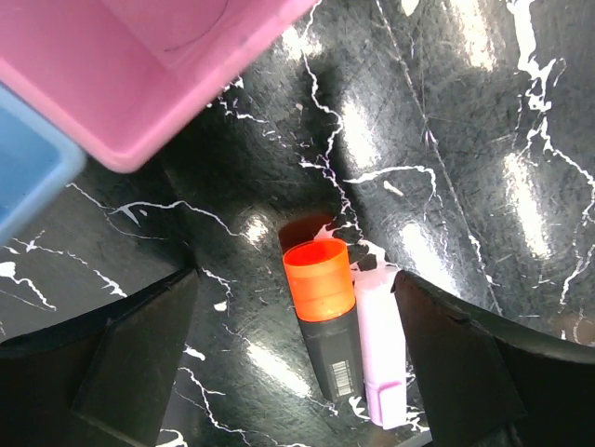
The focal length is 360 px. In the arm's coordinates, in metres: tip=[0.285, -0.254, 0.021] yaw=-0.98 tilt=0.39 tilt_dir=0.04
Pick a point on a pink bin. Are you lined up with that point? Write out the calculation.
Pink bin: at (121, 72)
Going straight down, the gripper lands at: (294, 273)
Offset right in the image ~ -0.042 m
Offset up in the image ~ 0.083 m
Image right, in the arm's axes = (cos(yaw), sin(yaw)) = (cos(-0.98), sin(-0.98)) = (0.557, -0.830)
Image up, in the arm's axes = (-sin(yaw), cos(yaw)) = (0.830, 0.557)
Move = offset right * image right + offset up * image up = -0.042 * (0.557, -0.830) + 0.083 * (0.830, 0.557) = (0.045, 0.081) m
New position = tip + move = (0.285, -0.254) + (0.045, 0.081) = (0.330, -0.173) m
Distance to move = sqrt(0.045**2 + 0.081**2) = 0.093 m
Lined up (within 0.02 m)? 0.093 >= 0.02, so no
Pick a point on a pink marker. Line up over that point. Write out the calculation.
Pink marker: at (381, 330)
Going straight down, the gripper lands at: (294, 273)
Offset right in the image ~ 0.042 m
Offset up in the image ~ -0.036 m
Image right, in the arm's axes = (cos(yaw), sin(yaw)) = (cos(-0.98), sin(-0.98)) = (0.557, -0.830)
Image up, in the arm's axes = (-sin(yaw), cos(yaw)) = (0.830, 0.557)
Move = offset right * image right + offset up * image up = 0.042 * (0.557, -0.830) + (-0.036) * (0.830, 0.557) = (-0.006, -0.055) m
New position = tip + move = (0.285, -0.254) + (-0.006, -0.055) = (0.279, -0.309) m
Distance to move = sqrt((-0.006)**2 + (-0.055)**2) = 0.055 m
Already lined up (within 0.02 m)? 0.055 >= 0.02, so no
